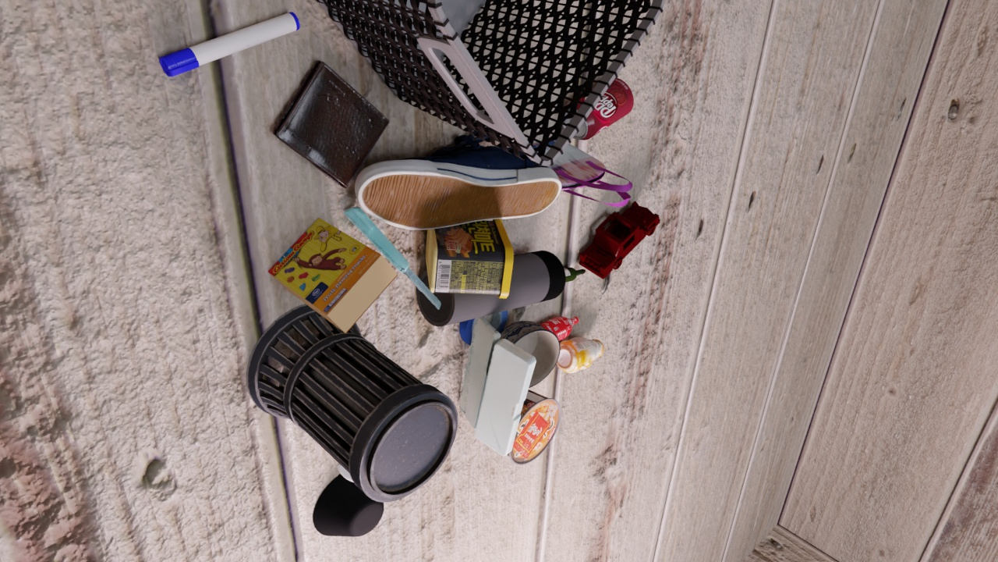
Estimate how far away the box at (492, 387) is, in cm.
110.8
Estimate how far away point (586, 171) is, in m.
1.023
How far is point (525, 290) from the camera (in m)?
1.043
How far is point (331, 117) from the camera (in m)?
0.797
